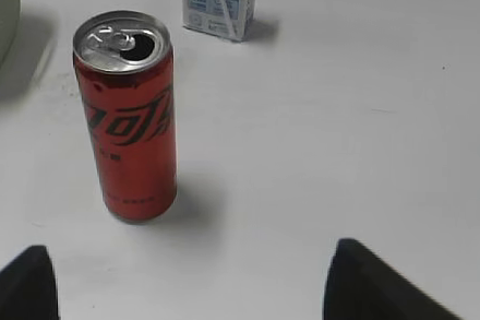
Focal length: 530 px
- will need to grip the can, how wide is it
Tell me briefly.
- A gripper closing on the can needs an opening of about 4.9 cm.
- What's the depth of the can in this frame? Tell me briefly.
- From the viewpoint of this photo, the can is 27.9 cm away.
